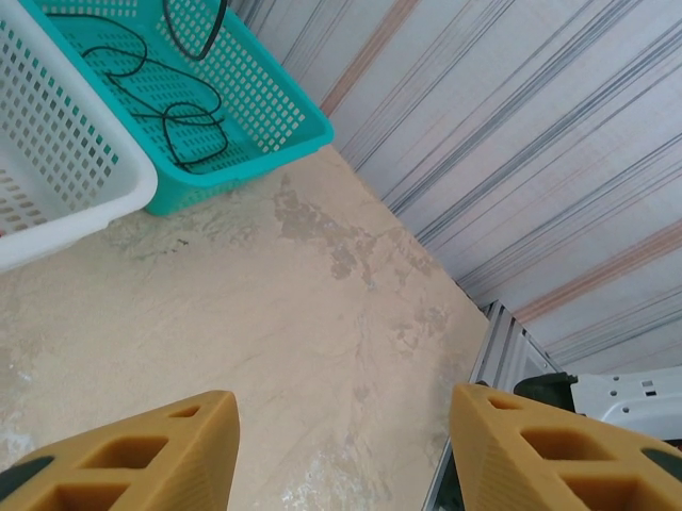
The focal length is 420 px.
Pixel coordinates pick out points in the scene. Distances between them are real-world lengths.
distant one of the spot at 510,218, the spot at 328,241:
the spot at 510,218
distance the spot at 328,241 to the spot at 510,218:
0.328 m
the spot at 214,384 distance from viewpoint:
0.372 m
